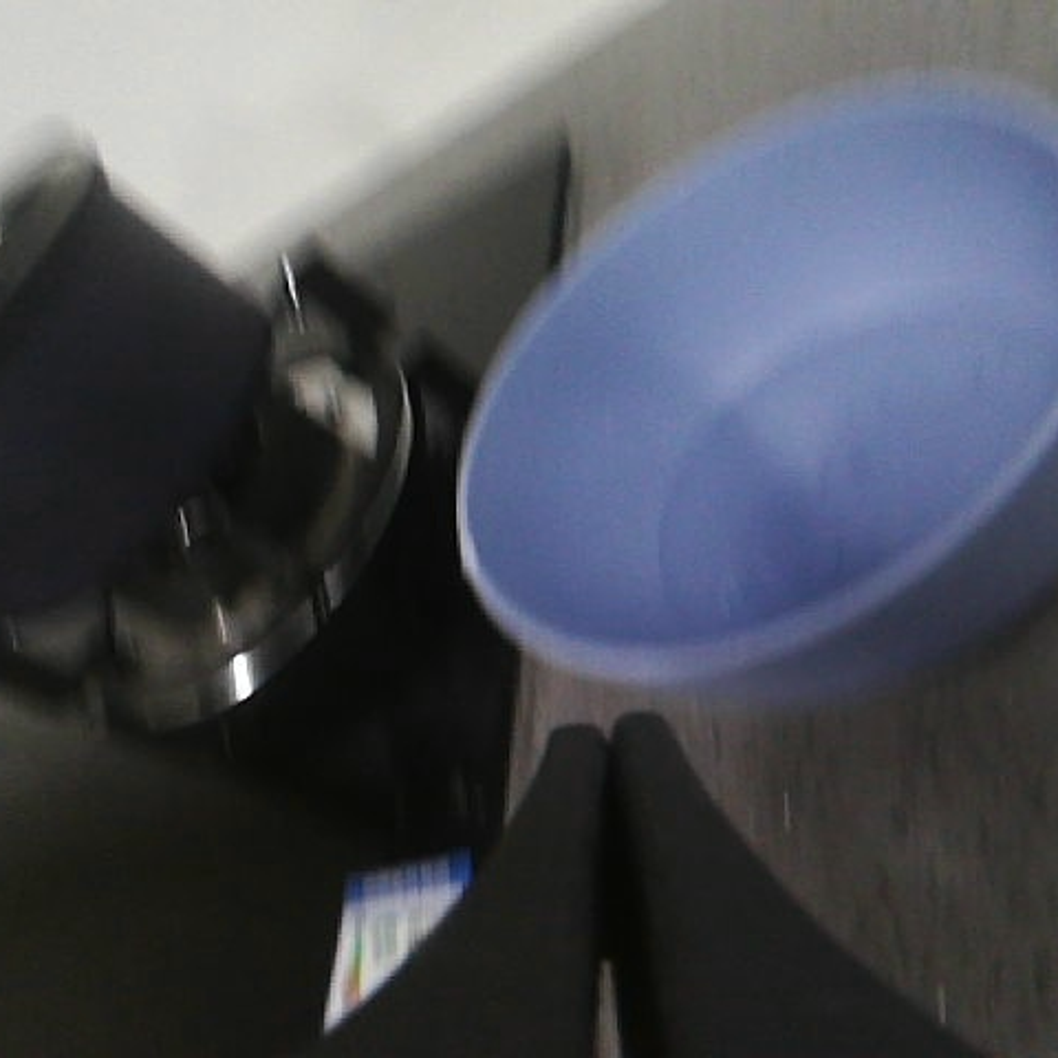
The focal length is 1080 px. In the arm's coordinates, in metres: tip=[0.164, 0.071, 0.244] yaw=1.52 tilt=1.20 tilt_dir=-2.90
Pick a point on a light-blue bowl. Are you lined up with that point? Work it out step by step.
Light-blue bowl: pixel (805, 428)
Where the gripper would land if lowered straight down: (1028, 1044)
Offset right in the picture ≈ -0.009 m
Offset up in the picture ≈ 0.144 m
Picture right, in the arm's axes = (cos(yaw), sin(yaw)) = (cos(1.52), sin(1.52)) = (0.051, 0.999)
Picture up, in the arm's axes = (-sin(yaw), cos(yaw)) = (-0.999, 0.051)
Move = offset right × picture right + offset up × picture up = -0.009 × (0.051, 0.999) + 0.144 × (-0.999, 0.051) = (-0.144, -0.002) m
Goal = tip + move = (0.164, 0.071) + (-0.144, -0.002) = (0.020, 0.069) m
Distance to move = √((-0.144)² + (-0.002)²) = 0.144 m
Lined up (within 0.02 m)? 0.144 ≥ 0.02, so no
